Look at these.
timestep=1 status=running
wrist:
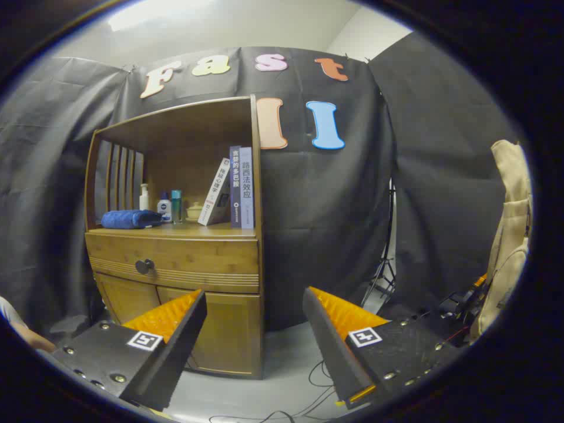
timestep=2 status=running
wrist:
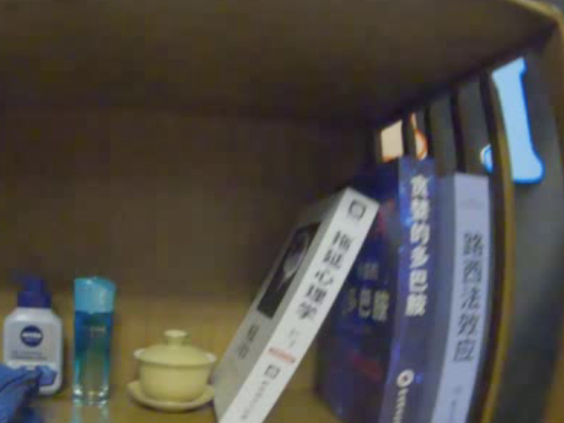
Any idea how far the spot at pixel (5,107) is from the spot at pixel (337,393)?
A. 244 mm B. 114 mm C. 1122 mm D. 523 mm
D
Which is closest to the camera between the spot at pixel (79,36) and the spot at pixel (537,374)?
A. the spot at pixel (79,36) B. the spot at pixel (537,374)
A
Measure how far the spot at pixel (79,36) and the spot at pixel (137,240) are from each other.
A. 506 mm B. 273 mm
B
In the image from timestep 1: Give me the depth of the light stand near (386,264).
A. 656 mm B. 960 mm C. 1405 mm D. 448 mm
B
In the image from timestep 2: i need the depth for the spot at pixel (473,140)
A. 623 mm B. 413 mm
B
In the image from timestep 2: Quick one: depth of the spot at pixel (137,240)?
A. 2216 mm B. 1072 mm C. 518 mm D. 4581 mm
C
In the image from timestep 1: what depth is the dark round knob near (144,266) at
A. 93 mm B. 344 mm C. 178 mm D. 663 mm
B
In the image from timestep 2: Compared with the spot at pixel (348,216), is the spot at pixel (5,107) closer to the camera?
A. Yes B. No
B
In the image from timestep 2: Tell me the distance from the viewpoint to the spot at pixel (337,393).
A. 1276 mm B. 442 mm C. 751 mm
B
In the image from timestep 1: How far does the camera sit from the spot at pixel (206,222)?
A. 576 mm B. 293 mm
A
